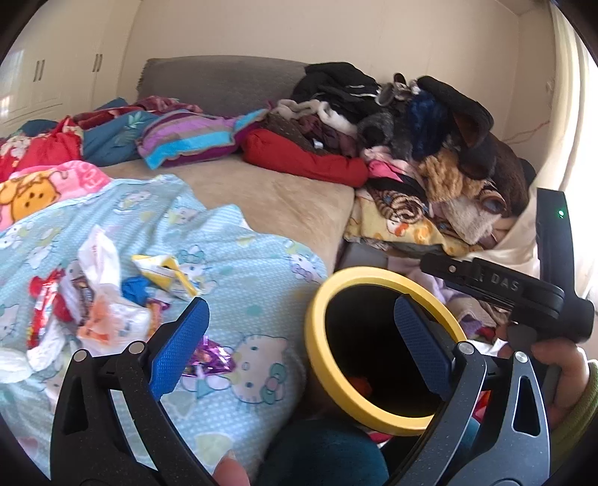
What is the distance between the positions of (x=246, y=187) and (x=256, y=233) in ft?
0.94

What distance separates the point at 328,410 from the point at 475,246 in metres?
0.90

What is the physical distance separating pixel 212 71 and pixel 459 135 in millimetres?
1671

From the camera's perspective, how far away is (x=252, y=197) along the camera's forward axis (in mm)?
586

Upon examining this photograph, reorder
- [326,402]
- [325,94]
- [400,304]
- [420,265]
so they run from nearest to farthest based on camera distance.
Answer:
[400,304], [420,265], [326,402], [325,94]

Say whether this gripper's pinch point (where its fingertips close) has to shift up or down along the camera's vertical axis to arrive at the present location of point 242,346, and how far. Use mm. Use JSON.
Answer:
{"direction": "down", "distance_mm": 85}

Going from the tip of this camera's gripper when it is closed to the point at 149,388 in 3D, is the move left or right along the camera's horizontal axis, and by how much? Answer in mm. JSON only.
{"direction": "left", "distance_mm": 44}

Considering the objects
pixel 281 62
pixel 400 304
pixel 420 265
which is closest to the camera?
pixel 400 304

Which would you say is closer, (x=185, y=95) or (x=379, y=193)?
(x=379, y=193)

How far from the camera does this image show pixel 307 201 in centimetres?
65.3

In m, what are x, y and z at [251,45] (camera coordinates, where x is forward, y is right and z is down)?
(1.337, -0.380, -1.544)

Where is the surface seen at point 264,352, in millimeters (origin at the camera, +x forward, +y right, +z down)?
(235, -39, 129)

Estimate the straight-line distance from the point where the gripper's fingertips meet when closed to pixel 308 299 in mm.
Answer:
213

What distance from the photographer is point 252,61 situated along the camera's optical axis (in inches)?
50.83

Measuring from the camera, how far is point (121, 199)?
1.276ft

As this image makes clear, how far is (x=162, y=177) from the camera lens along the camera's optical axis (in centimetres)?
57.0

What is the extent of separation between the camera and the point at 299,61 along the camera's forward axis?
135.0cm

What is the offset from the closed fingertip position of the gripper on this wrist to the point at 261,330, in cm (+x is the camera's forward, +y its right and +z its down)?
(12.9, -4.4, 7.6)

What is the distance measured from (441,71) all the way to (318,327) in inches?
74.61

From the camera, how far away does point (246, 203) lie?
54.8cm

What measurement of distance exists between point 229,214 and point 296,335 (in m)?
0.25

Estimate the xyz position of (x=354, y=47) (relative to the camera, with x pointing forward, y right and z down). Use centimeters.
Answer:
(120.9, 40.6, -139.0)

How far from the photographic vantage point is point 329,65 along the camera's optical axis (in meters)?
0.95

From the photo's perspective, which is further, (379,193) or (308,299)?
(379,193)

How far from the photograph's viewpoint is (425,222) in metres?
0.85

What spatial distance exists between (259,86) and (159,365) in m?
1.66
